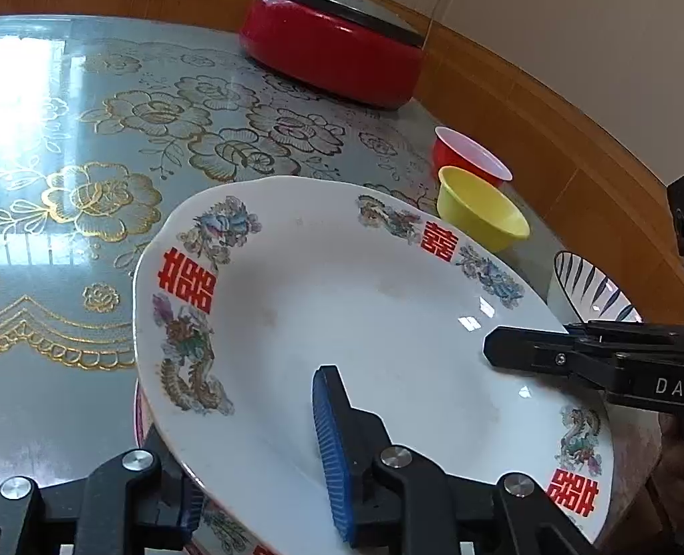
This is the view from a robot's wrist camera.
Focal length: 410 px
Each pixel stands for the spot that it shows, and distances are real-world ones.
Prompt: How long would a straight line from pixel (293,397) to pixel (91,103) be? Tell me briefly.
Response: 37.3 cm

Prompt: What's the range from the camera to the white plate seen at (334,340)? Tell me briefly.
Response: Roughly 16.7 cm.

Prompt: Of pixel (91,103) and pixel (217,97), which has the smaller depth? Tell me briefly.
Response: Closer: pixel (91,103)

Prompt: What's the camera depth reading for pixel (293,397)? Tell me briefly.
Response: Looks like 13.5 cm.

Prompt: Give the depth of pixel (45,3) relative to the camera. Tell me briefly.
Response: Pixel (45,3) sits about 82.3 cm away.

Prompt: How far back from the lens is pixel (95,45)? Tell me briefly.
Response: 45.1 cm from the camera.

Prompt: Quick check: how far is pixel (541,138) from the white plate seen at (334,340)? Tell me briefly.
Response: Roughly 139.4 cm in a straight line.

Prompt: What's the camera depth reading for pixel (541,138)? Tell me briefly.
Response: Roughly 125.5 cm from the viewpoint.

